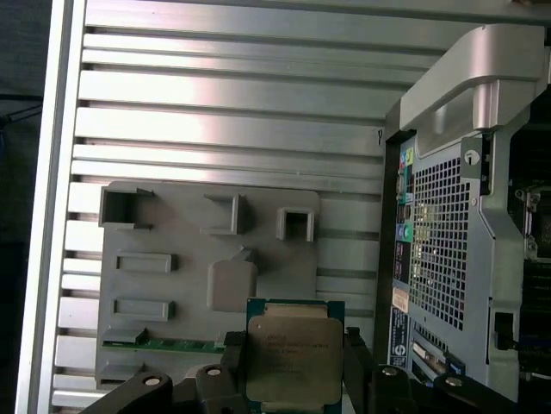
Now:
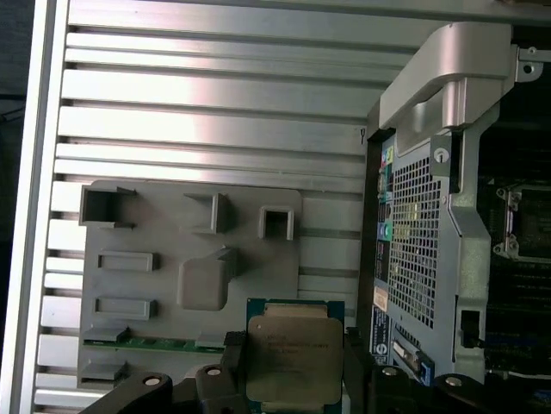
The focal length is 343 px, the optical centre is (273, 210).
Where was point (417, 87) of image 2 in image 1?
[447, 89]
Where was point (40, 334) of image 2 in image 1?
[57, 335]
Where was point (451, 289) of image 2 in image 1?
[484, 291]
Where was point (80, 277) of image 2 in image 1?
[97, 278]
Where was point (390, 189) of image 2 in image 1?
[410, 190]
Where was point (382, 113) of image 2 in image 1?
[403, 114]
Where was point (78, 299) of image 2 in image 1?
[96, 300]
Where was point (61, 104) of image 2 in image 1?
[78, 105]
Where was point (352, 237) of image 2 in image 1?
[370, 238]
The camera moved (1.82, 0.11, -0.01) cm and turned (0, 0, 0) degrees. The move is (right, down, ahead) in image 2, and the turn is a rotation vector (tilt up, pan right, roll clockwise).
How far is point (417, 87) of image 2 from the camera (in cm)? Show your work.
In image 1: (447, 89)
Lens distortion: small
Corrected for the turn = (447, 89) rotated by (0, 0, 0) degrees = (447, 89)
Parallax in x = 447 - 417 = 30 px
Pixels from centre = 447 - 273 = 174 px
Depth = (focal length × move right - pixels from centre × move ahead) / parallax = (343 × 1.82 - 174 × (-0.01)) / 30 = (624.26 - (-1.74)) / 30 = 626 / 30 = 20.9 cm
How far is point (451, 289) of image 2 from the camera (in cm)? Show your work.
In image 1: (484, 291)
Lens distortion: small
Corrected for the turn = (484, 291) rotated by (0, 0, 0) degrees = (484, 291)
Parallax in x = 484 - 451 = 33 px
Pixels from centre = 484 - 273 = 211 px
Depth = (focal length × move right - pixels from centre × move ahead) / parallax = (343 × 1.82 - 211 × (-0.01)) / 33 = (624.26 - (-2.11)) / 33 = 626.37 / 33 = 19.0 cm
